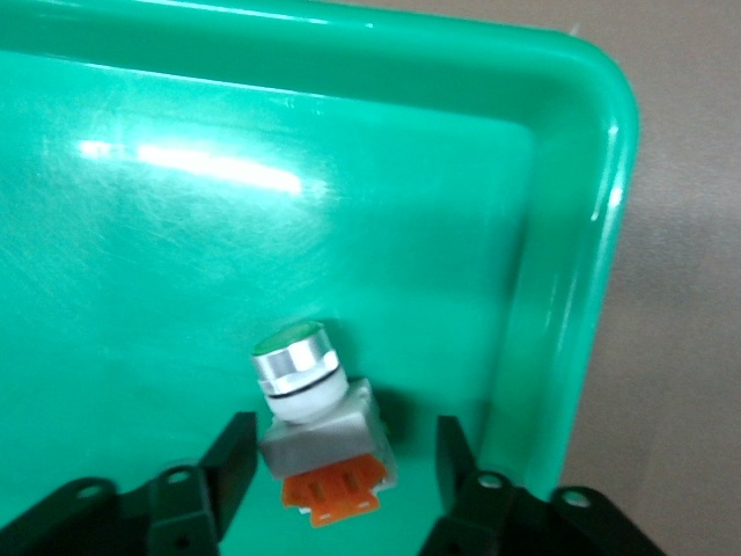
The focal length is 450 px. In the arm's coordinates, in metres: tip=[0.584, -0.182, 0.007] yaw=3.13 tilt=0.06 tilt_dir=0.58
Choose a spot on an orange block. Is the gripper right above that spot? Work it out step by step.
Orange block: at (315, 434)
Going straight down, the gripper lands at: (346, 452)
Gap right in the picture ≈ -0.007 m
Gap up in the picture ≈ 0.017 m
Picture right, in the arm's axes = (cos(yaw), sin(yaw)) = (cos(3.13), sin(3.13)) = (-1.000, 0.012)
Picture up, in the arm's axes = (-sin(yaw), cos(yaw)) = (-0.012, -1.000)
Move = gap right × picture right + gap up × picture up = -0.007 × (-1.000, 0.012) + 0.017 × (-0.012, -1.000) = (0.007, -0.017) m
Goal = tip + move = (0.584, -0.182) + (0.007, -0.017) = (0.591, -0.199) m
Distance to move = √(0.007² + (-0.017)²) = 0.018 m
Lined up (within 0.02 m)? 0.018 < 0.02, so yes
